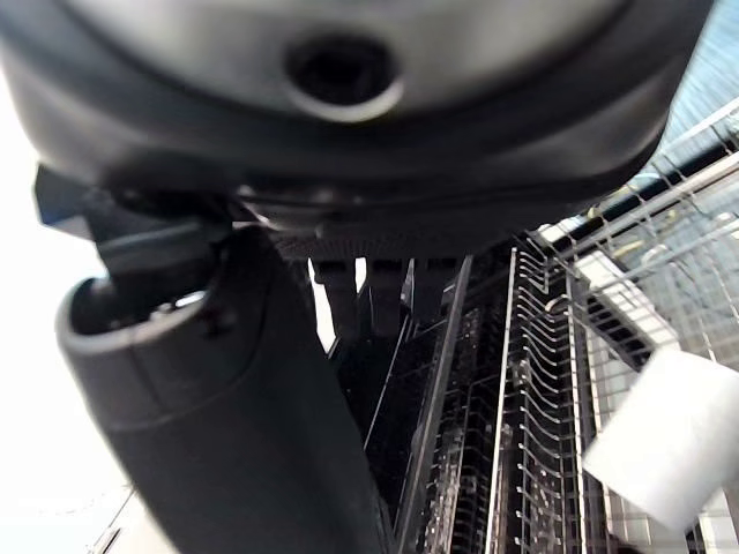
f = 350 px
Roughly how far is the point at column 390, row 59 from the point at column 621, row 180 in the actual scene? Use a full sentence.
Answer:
The point at column 621, row 180 lies at a distance from the point at column 390, row 59 of about 0.046 metres.
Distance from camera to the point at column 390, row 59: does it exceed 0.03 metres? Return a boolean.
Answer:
True
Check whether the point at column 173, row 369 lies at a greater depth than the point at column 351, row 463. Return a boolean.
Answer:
False
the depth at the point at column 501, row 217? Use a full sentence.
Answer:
The point at column 501, row 217 sits 0.065 metres from the camera.
